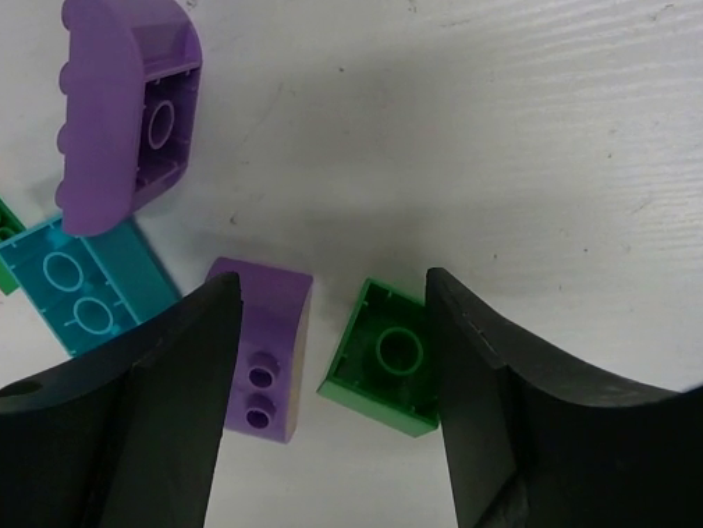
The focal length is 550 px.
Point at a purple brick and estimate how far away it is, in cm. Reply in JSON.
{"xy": [263, 400], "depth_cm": 16.8}
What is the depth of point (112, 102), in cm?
12.9
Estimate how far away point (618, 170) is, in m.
0.144
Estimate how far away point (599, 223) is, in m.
0.150
